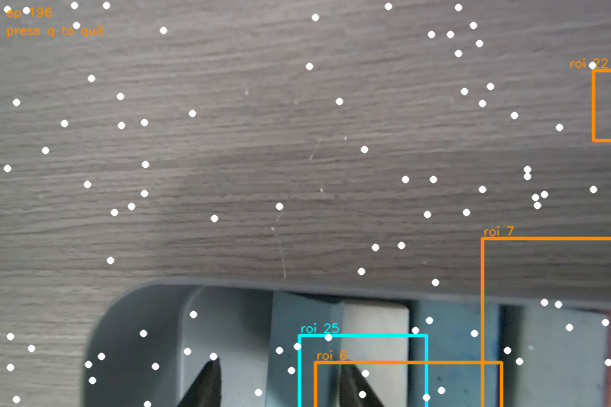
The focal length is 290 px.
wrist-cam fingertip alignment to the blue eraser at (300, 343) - Right 0.003 m / up 0.010 m.
